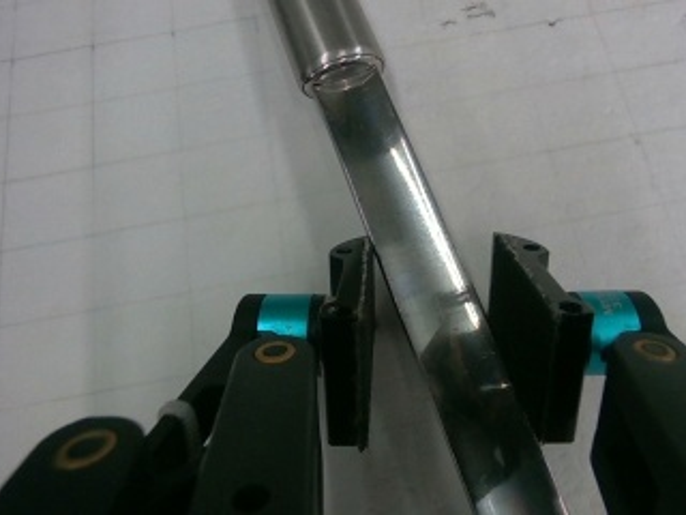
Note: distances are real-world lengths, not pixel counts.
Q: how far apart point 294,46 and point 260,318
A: It's about 6.9 cm.
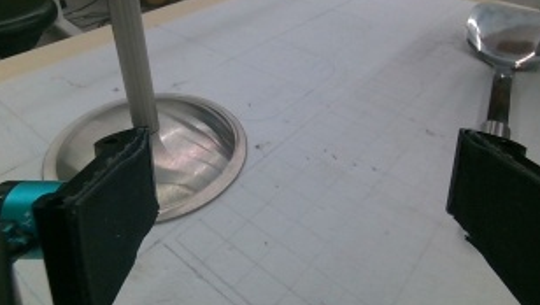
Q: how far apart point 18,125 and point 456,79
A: It's about 41.3 cm.
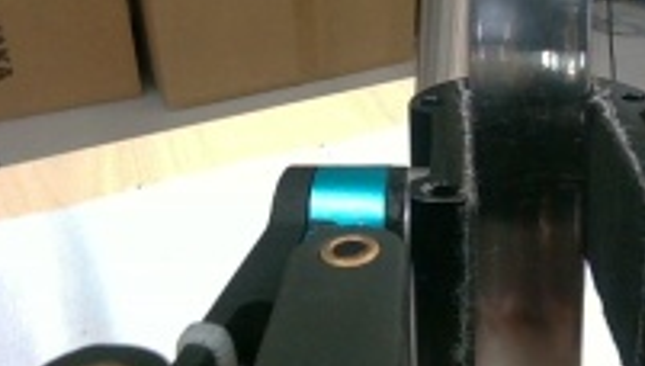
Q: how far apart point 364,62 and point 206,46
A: It's about 47.5 cm.
